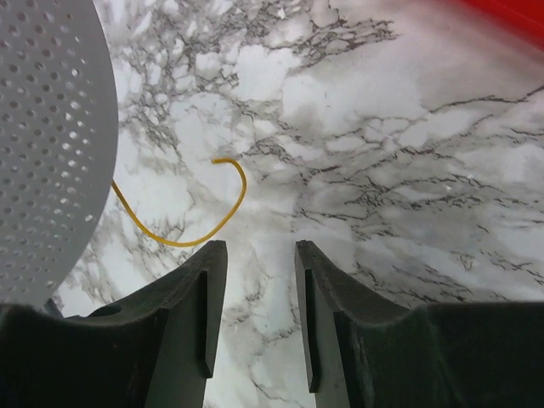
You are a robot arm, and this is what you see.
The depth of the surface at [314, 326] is 4 inches.
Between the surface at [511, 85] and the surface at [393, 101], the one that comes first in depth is the surface at [511, 85].
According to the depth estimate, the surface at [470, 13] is 6 inches from the camera.
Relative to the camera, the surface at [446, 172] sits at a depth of 6 inches.
